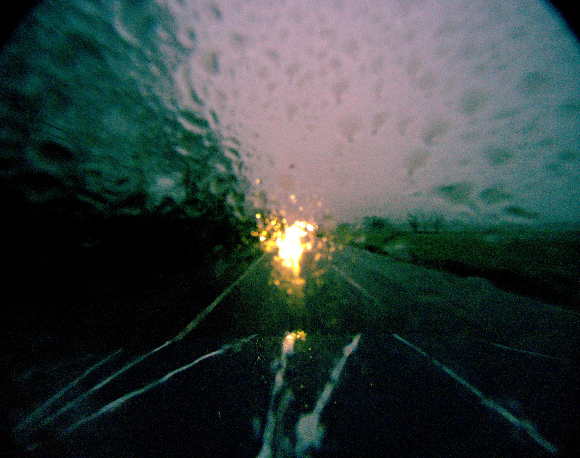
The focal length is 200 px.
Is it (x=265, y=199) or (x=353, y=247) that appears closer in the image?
(x=353, y=247)

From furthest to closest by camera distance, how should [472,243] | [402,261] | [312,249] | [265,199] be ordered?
1. [265,199]
2. [472,243]
3. [312,249]
4. [402,261]

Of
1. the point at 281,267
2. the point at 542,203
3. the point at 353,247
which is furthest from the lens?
the point at 353,247

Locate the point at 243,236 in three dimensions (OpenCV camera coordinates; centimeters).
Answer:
(-613, 64, 2607)

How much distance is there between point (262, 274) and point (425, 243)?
3966 cm

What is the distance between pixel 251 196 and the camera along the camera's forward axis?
6310 centimetres

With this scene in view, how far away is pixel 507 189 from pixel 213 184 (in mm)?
26031

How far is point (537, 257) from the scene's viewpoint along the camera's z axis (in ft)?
65.6

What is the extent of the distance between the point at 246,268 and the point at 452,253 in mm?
24935

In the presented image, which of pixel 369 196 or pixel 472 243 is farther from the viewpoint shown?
pixel 472 243

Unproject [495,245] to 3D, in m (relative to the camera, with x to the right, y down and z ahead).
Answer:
(35.01, 2.41, 34.88)

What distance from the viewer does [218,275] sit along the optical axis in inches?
342

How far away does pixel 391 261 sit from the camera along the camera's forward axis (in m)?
10.5

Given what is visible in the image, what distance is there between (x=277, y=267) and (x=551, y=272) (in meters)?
18.4

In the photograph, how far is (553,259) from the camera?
19.6 meters

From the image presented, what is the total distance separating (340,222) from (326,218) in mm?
215

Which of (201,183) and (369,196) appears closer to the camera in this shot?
(369,196)

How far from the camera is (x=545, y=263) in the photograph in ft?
55.3

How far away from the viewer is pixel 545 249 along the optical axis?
2873 centimetres

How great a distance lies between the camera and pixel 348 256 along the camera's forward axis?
11.7 metres

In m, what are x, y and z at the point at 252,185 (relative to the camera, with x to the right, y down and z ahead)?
(-4.94, -5.90, 26.26)

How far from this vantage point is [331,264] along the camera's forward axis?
9.00m

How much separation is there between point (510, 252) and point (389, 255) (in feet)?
73.8
